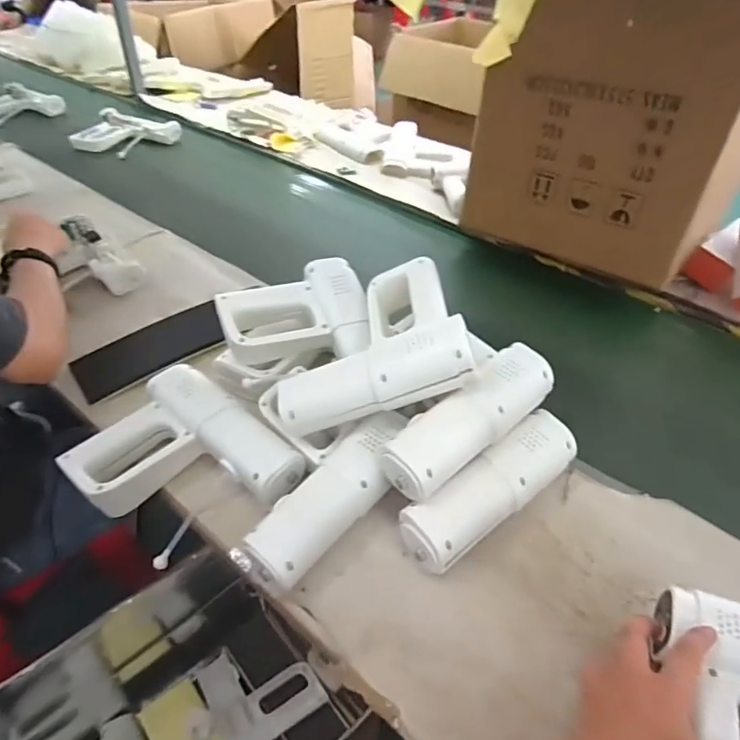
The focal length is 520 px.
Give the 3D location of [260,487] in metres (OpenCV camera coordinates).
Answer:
(-0.112, 0.121, 0.527)

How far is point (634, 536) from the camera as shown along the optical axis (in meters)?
0.542

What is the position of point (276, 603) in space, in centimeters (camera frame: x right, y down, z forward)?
(-8.9, 22.3, 49.2)

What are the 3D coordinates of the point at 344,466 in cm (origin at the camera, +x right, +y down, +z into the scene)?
(-2.6, 9.9, 52.9)

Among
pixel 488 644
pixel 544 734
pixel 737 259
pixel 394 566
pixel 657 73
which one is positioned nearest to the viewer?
pixel 544 734

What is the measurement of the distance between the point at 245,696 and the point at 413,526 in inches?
26.91

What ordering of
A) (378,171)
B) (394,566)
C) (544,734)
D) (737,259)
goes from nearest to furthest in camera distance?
(544,734) → (394,566) → (737,259) → (378,171)

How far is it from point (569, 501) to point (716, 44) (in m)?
0.583

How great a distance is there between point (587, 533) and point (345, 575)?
255mm

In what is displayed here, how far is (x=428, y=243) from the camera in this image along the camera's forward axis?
999 millimetres

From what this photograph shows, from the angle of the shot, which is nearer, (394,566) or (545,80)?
(394,566)

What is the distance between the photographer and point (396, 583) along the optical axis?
503 mm

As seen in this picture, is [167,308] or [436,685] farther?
[167,308]

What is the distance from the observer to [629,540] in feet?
1.765

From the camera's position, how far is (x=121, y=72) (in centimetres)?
176.7

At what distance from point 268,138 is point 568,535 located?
1.218 meters

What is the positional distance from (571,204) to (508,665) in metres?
0.668

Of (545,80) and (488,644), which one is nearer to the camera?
(488,644)

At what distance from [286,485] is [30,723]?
75.2cm

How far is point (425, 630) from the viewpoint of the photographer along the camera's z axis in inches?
18.60

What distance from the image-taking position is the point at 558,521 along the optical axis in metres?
0.547

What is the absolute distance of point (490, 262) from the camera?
97.1 centimetres

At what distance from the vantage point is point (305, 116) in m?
1.406
